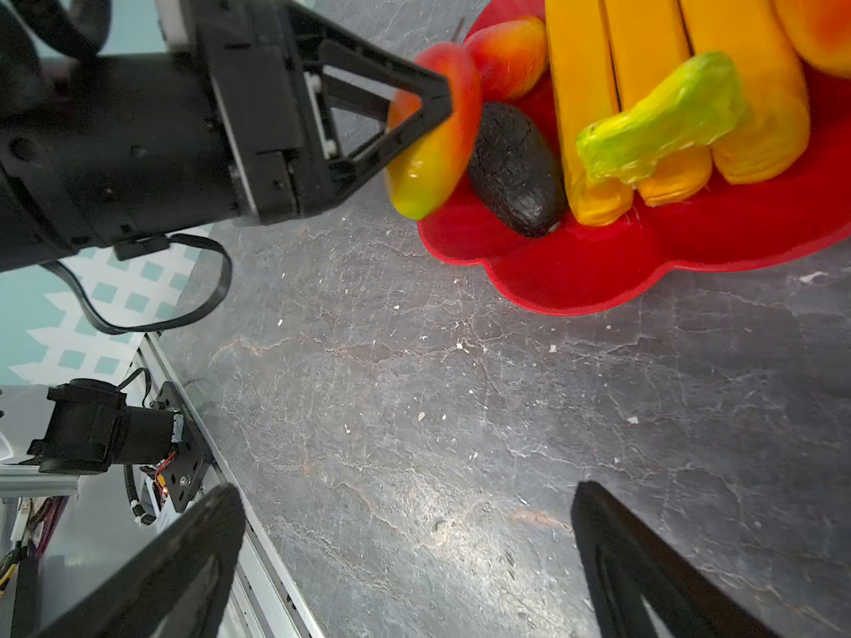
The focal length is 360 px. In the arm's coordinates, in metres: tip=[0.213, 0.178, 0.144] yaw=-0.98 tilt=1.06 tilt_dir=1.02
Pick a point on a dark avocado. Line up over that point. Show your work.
Dark avocado: at (513, 169)
Spot straight below the gripper: (554, 499)
Offset right in the picture ≈ 0.022 m (as if seen from straight overhead; perspective puts the point's pixel left of the landing spot)
Offset up in the picture ≈ 0.167 m
Picture right, in the arm's axes = (cos(yaw), sin(yaw)) = (cos(-0.98), sin(-0.98)) = (0.557, -0.830)
Picture up, in the arm's axes = (-sin(yaw), cos(yaw)) = (0.830, 0.557)
Move = offset right * picture right + offset up * picture up = 0.022 * (0.557, -0.830) + 0.167 * (0.830, 0.557) = (0.151, 0.075) m
Goal = tip + move = (0.213, 0.178) + (0.151, 0.075) = (0.364, 0.253) m
Distance to move = sqrt(0.151^2 + 0.075^2) = 0.169 m
Lined up already (within 0.02 m)? 0.169 >= 0.02, so no
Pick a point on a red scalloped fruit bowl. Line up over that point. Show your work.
Red scalloped fruit bowl: at (577, 271)
Spot straight below the gripper: (554, 499)
Offset right in the picture ≈ 0.040 m
Offset up in the picture ≈ 0.106 m
Picture right, in the arm's axes = (cos(yaw), sin(yaw)) = (cos(-0.98), sin(-0.98)) = (0.557, -0.830)
Picture up, in the arm's axes = (-sin(yaw), cos(yaw)) = (0.830, 0.557)
Move = offset right * picture right + offset up * picture up = 0.040 * (0.557, -0.830) + 0.106 * (0.830, 0.557) = (0.110, 0.026) m
Goal = tip + move = (0.213, 0.178) + (0.110, 0.026) = (0.323, 0.204) m
Distance to move = sqrt(0.110^2 + 0.026^2) = 0.113 m
Lined up already (within 0.02 m)? 0.113 >= 0.02, so no
